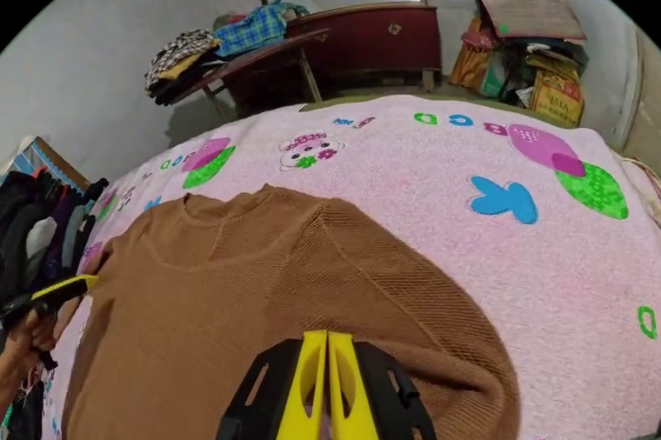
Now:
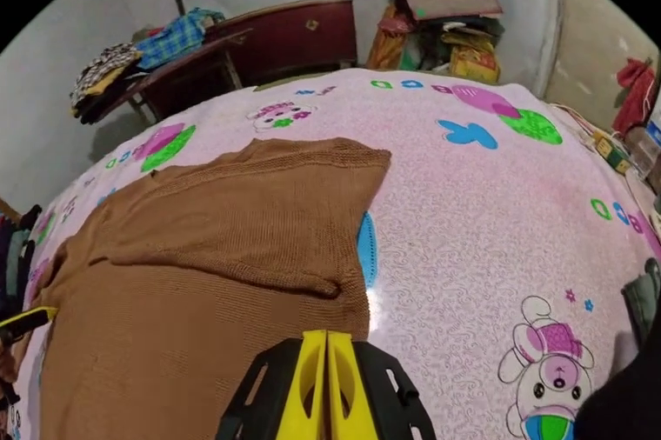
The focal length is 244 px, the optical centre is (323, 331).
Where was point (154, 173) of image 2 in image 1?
[187, 197]
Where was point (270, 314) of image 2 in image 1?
[225, 382]
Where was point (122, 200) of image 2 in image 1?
[160, 216]
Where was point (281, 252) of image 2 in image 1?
[246, 328]
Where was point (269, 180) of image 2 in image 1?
[263, 241]
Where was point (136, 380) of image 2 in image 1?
[136, 391]
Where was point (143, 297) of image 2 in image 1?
[152, 326]
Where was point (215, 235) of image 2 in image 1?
[208, 290]
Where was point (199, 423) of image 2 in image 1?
out of view
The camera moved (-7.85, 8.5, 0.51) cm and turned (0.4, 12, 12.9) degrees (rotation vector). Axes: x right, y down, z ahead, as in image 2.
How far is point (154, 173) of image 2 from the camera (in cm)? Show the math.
Same point in image 1: (187, 197)
Lens distortion: too large to triangulate
Depth: about 28.5 cm
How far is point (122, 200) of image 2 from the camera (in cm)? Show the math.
Same point in image 1: (160, 216)
Lens distortion: too large to triangulate
Depth: about 27.8 cm
